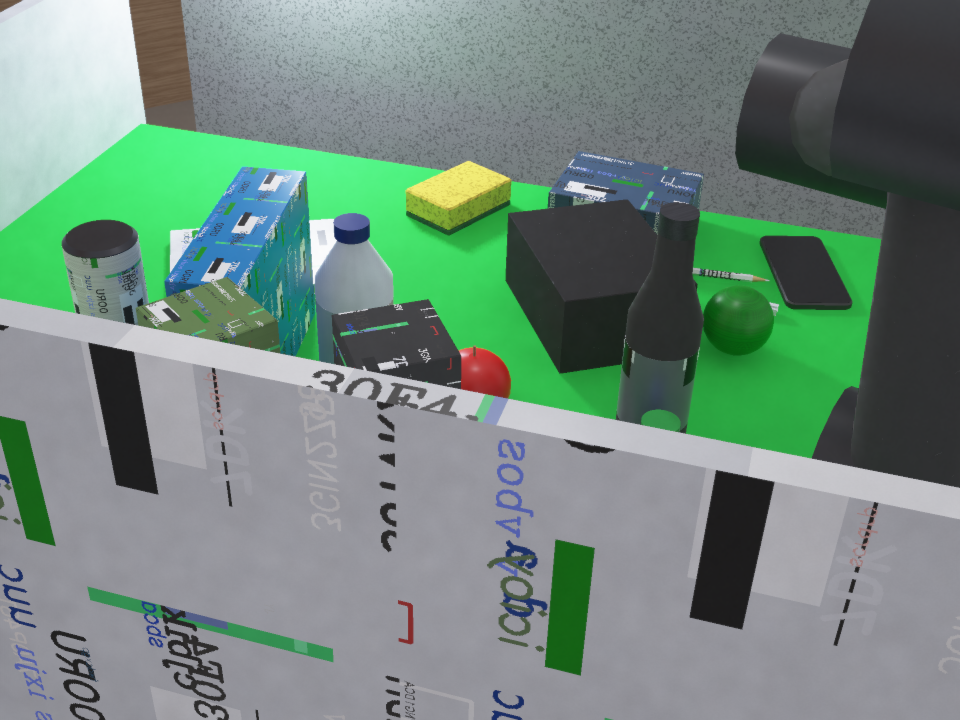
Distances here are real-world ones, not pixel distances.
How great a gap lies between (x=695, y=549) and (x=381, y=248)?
828 mm

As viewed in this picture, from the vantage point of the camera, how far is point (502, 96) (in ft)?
5.152

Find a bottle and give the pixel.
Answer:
(664, 325)

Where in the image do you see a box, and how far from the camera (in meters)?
[579,277], 1.105 meters

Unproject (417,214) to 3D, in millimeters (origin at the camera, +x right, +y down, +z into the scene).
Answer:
(-70, -164, 1347)

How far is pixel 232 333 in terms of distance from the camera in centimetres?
80.2

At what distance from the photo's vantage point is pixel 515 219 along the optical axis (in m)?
1.194

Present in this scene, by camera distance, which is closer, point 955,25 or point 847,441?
point 955,25

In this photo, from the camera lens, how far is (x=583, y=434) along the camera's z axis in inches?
20.25

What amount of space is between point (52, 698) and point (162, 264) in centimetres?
61.0

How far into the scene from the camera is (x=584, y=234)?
1.172 m

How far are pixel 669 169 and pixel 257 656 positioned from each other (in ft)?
2.801

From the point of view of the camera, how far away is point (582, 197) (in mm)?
1285

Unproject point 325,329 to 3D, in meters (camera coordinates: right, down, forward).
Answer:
(-0.131, -0.026, 1.018)

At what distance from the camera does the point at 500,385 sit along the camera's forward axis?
1026 mm

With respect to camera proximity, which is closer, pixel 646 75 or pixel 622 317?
pixel 622 317

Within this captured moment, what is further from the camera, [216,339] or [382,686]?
[216,339]

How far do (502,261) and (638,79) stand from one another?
374 millimetres

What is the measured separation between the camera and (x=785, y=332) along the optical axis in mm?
1185
